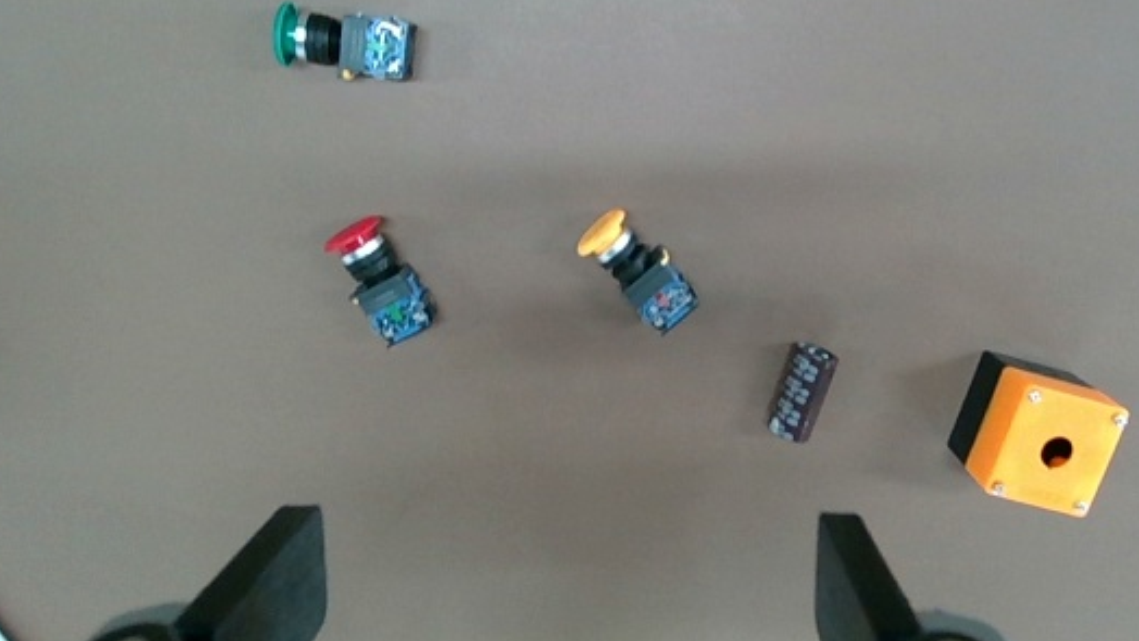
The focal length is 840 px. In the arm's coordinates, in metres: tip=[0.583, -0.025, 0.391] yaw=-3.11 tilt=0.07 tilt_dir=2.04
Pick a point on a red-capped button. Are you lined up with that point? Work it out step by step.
Red-capped button: pixel (355, 235)
Where the gripper would land: (593, 213)
Error right in the picture ≈ -0.146 m
Error up in the picture ≈ -0.007 m
Picture right, in the arm's axes = (cos(yaw), sin(yaw)) = (cos(-3.11), sin(-3.11)) = (-1.000, -0.032)
Picture up, in the arm's axes = (-sin(yaw), cos(yaw)) = (0.032, -1.000)
Move = error right * picture right + error up * picture up = -0.146 * (-1.000, -0.032) + (-0.007) * (0.032, -1.000) = (0.146, 0.012) m
New position = tip + move = (0.583, -0.025) + (0.146, 0.012) = (0.729, -0.013) m
Length of the move = sqrt(0.146^2 + 0.012^2) = 0.146 m
Lined up (within 0.02 m)? 0.146 >= 0.02, so no
